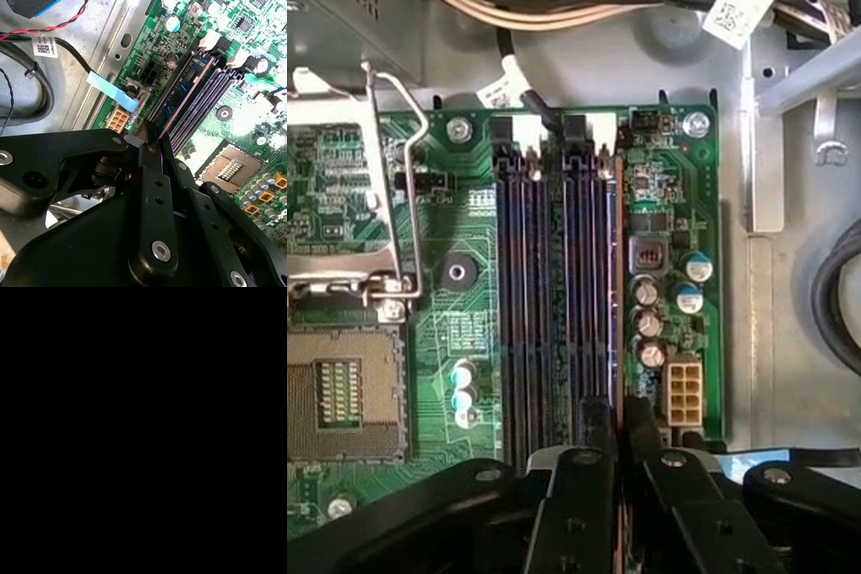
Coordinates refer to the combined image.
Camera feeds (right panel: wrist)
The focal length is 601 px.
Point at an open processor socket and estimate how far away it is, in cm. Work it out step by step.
Pixel: (331, 392)
Edge pixels: (337, 327), (340, 458)
Span in the image = sqrt((340 - 337)**2 + (458 - 327)**2) = 131 px
True span ~ 4.1 cm
Depth = focal length * true span / span in the image = 601 * 4.1 / 131 = 18.8 cm
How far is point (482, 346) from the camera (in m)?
0.185
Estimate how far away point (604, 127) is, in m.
0.166
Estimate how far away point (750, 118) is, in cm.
18.7
